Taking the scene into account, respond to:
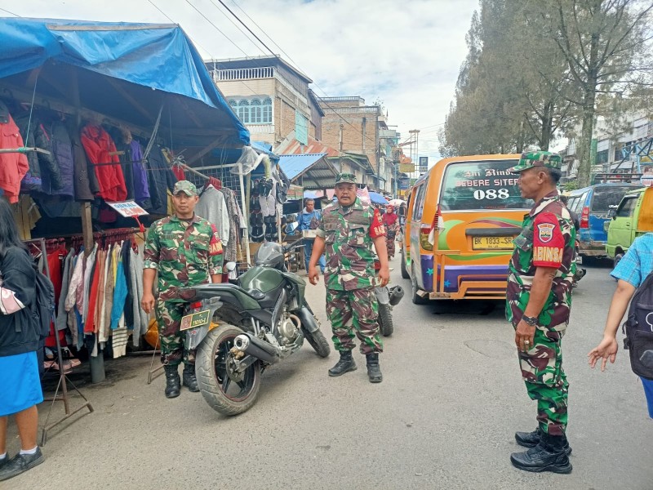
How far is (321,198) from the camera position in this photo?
57.5 ft

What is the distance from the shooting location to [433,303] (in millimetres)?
7348

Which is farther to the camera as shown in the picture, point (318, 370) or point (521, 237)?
point (318, 370)

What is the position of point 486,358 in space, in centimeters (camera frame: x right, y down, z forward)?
(163, 115, 455)

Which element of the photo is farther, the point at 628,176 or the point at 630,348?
the point at 628,176

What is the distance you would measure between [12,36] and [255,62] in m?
24.2

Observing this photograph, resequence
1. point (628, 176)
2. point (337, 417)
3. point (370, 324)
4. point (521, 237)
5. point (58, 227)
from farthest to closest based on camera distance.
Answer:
point (628, 176) > point (58, 227) > point (370, 324) > point (337, 417) > point (521, 237)

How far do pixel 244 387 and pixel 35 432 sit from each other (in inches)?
56.5

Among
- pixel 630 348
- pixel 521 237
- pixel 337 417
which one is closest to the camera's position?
pixel 630 348

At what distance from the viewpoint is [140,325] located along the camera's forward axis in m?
4.47

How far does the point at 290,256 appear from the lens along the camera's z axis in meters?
10.4

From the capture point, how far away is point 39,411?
3.63m

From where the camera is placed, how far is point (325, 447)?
2.90 meters

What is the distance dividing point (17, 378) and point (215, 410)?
51.7 inches

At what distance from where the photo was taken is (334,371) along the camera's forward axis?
166 inches

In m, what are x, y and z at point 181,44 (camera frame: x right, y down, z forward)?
(-1.24, -1.71, 3.81)

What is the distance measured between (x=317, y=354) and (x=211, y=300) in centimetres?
176

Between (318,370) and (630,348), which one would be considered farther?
(318,370)

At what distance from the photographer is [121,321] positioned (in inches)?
168

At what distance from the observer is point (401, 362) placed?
4.55m

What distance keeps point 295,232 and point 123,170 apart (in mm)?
6377

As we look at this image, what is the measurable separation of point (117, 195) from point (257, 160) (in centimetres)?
250

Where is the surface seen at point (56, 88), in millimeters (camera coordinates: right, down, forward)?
(-2563, -1485, 4242)
